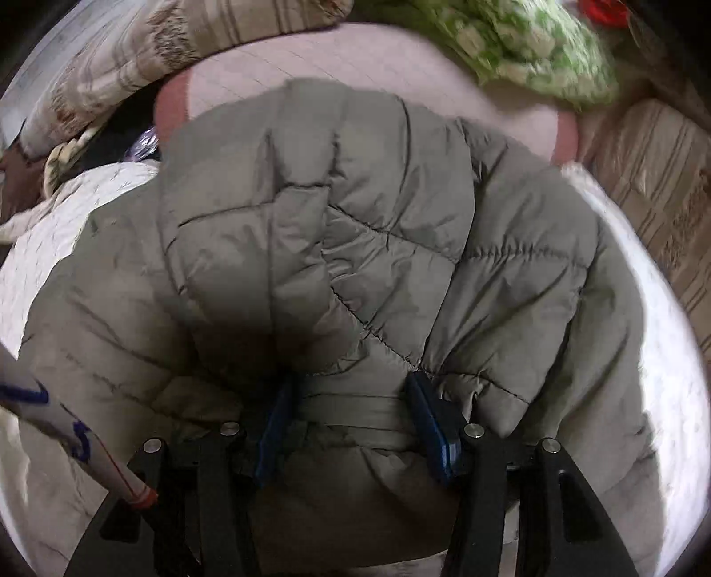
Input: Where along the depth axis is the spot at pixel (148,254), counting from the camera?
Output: Roughly 0.093 metres.
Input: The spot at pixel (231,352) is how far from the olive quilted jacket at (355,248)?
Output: Roughly 0.066 metres.
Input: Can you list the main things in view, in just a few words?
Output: Padded garment, pillows or cushions, white bedding, green patterned fabric, gripper, marked stick
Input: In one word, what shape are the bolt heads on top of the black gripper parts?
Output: Round
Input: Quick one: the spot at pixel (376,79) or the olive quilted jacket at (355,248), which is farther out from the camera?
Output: The spot at pixel (376,79).
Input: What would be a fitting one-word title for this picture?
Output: Padding
